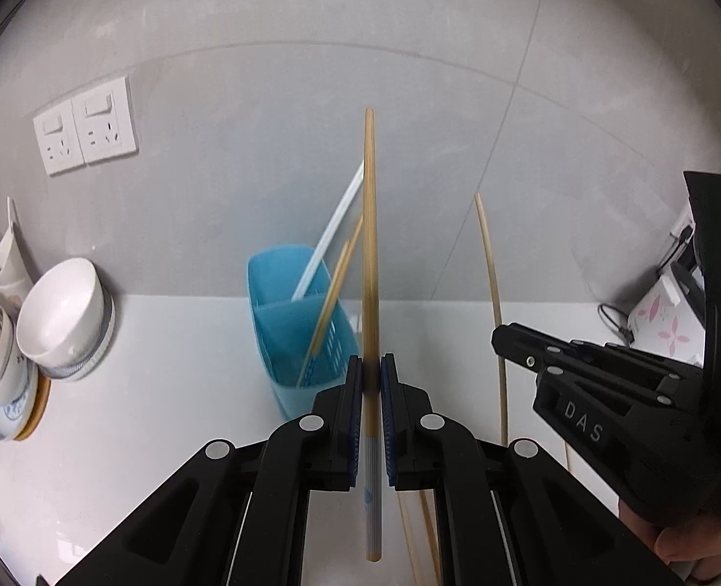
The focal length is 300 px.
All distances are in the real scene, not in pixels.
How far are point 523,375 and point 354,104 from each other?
1.377 ft

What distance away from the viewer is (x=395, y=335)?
417 mm

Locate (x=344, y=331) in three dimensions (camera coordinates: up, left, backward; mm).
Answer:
(-35, 15, -274)

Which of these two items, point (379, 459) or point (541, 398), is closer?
point (541, 398)

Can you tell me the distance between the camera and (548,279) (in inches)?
17.66

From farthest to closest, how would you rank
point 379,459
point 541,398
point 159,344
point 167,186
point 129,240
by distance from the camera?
point 159,344
point 129,240
point 167,186
point 379,459
point 541,398

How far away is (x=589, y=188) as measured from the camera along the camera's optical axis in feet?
1.007

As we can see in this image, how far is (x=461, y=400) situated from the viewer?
0.360m

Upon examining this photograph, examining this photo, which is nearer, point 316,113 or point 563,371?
point 563,371

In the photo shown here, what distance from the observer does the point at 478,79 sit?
216 mm

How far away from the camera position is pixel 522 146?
0.887ft

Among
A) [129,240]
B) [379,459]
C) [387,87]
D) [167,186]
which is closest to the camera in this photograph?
[379,459]

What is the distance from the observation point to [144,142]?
0.225 metres

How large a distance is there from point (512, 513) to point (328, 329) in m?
0.257

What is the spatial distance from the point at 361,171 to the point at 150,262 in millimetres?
313

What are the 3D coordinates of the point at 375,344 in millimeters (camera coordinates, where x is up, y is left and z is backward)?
(-22, -7, -128)

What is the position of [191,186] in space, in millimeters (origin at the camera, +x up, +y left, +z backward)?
(116, 185, -277)

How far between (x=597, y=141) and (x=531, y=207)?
0.136 metres

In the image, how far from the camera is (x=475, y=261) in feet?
1.324

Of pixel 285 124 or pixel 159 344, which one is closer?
pixel 285 124

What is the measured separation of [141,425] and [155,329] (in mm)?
146

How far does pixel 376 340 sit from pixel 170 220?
315 millimetres

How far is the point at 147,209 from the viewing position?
0.286m
